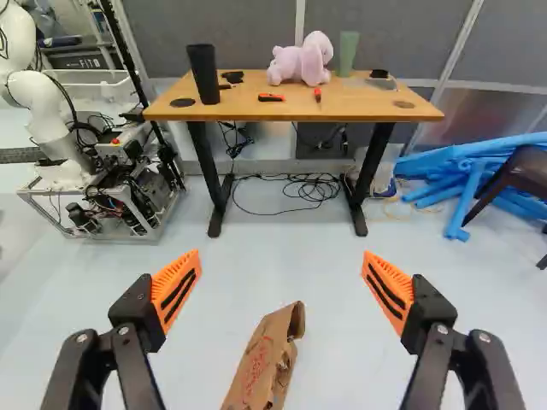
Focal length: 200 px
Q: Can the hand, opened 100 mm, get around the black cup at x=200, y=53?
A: Yes
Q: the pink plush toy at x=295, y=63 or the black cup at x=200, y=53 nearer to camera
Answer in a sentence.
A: Depth-wise, of the pink plush toy at x=295, y=63 and the black cup at x=200, y=53, the nearer is the black cup.
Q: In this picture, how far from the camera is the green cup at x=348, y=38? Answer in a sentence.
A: The green cup at x=348, y=38 is at a depth of 897 mm.
